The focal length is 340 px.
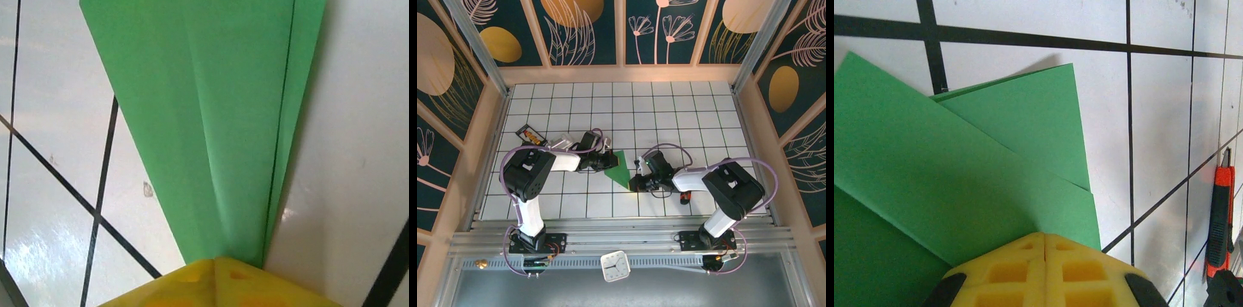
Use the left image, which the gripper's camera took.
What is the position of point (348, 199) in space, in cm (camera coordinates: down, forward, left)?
(1.0, 7.0, -3.0)

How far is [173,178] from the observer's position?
10.7 centimetres

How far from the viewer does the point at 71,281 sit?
0.535ft

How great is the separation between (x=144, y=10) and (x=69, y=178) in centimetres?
8.5

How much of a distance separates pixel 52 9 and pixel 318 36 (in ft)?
0.42

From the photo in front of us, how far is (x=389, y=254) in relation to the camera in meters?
0.07

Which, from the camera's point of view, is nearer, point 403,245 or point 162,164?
point 403,245

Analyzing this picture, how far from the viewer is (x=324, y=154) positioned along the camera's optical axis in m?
0.07

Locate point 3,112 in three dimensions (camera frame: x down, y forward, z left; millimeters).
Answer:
(-25, 208, 124)

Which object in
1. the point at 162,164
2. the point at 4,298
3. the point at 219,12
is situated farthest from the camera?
the point at 4,298

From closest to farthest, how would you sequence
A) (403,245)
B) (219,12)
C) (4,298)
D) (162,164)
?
(403,245)
(219,12)
(162,164)
(4,298)

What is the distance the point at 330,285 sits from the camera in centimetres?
7.5

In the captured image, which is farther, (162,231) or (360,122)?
(162,231)

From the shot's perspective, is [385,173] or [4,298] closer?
[385,173]

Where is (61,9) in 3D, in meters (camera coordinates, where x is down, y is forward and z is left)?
(-0.063, 0.145, 0.062)

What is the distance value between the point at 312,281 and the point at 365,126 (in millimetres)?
37

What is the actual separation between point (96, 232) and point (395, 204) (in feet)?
0.38

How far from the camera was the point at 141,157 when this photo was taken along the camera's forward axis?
116 mm

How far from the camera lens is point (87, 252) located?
0.491 feet

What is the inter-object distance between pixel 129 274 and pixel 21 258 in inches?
4.66

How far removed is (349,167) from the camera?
0.07m

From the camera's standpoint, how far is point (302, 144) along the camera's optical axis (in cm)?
7.7

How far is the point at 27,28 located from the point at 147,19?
3.92 inches
